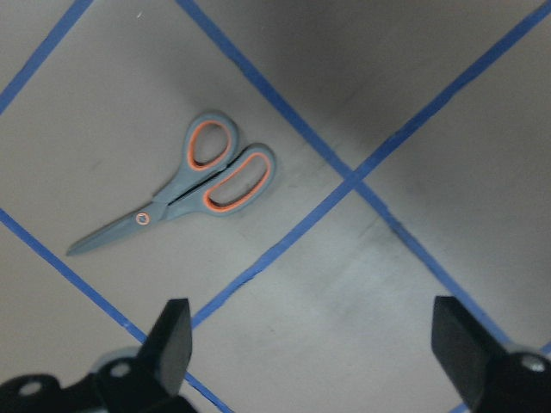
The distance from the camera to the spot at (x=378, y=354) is 33 cm.
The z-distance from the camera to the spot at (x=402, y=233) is 31 cm.
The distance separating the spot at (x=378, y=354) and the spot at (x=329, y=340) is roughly 4 cm.
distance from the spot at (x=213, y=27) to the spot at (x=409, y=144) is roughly 17 cm
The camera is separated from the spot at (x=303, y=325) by 33 cm.
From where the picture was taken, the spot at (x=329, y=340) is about 33 cm away.
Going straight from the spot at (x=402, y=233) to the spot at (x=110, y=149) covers 24 cm.
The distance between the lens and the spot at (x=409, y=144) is 30 cm.
